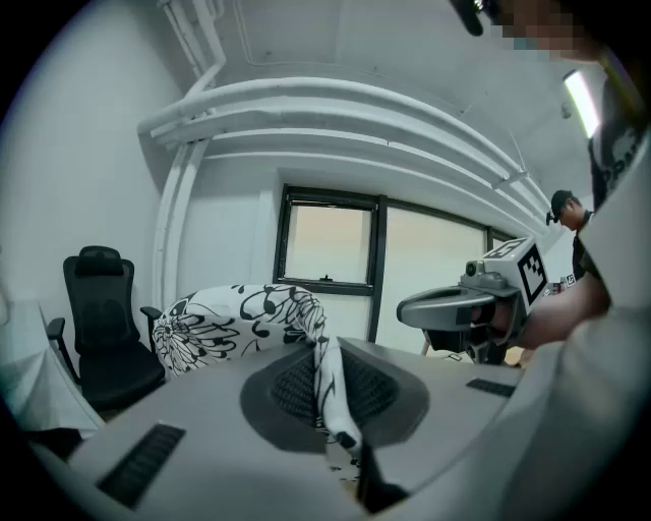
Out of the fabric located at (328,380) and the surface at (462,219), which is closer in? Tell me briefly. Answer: The nearer one is the fabric located at (328,380).
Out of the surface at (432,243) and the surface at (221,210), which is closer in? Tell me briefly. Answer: The nearer one is the surface at (221,210).
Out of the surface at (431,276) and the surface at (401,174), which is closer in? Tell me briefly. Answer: The nearer one is the surface at (401,174).
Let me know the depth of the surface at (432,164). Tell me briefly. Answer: 641 millimetres from the camera.
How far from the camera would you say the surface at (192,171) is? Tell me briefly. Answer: Around 617 millimetres.
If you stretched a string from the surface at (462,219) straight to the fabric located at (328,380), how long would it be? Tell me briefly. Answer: ~1399 millimetres
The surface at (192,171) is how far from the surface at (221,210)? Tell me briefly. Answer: That's roughly 283 millimetres.
